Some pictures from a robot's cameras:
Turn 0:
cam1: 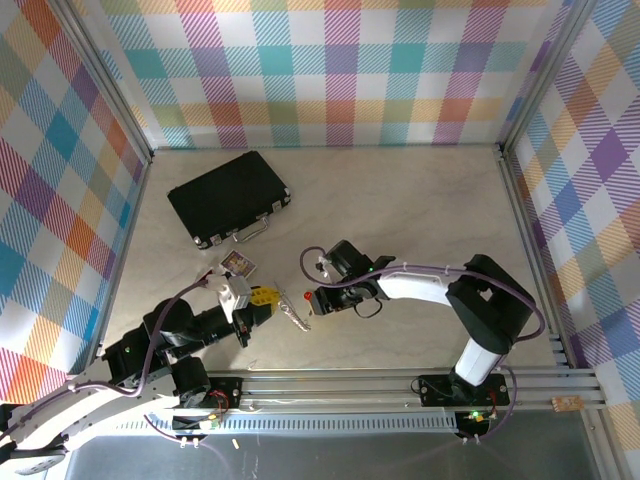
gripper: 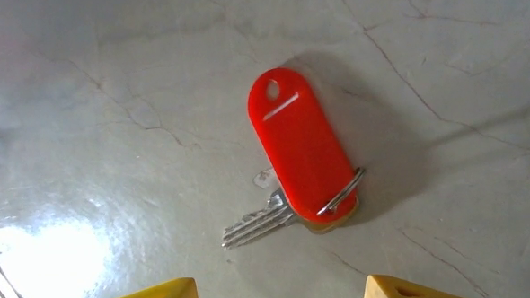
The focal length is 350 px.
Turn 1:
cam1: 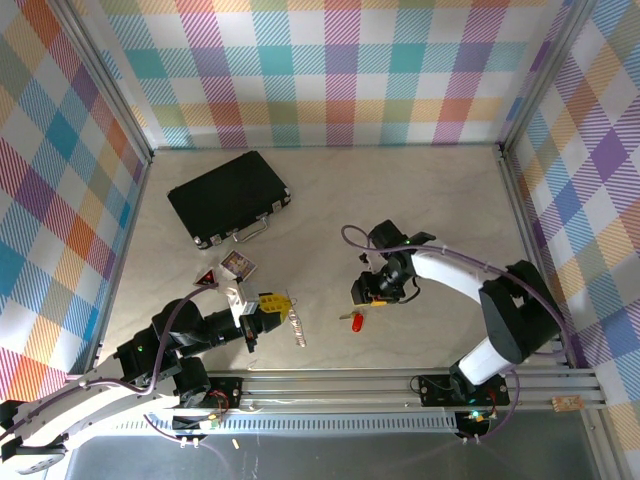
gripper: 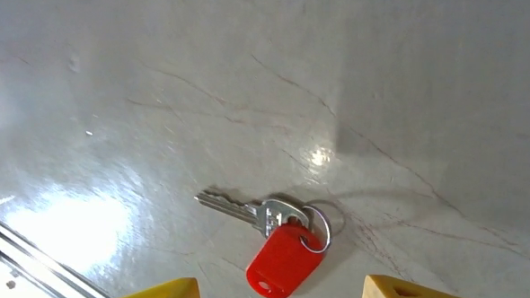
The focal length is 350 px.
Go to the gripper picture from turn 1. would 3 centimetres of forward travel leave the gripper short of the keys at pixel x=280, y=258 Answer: Yes.
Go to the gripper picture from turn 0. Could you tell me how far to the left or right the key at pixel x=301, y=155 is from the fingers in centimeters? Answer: Right by 0.6 centimetres.
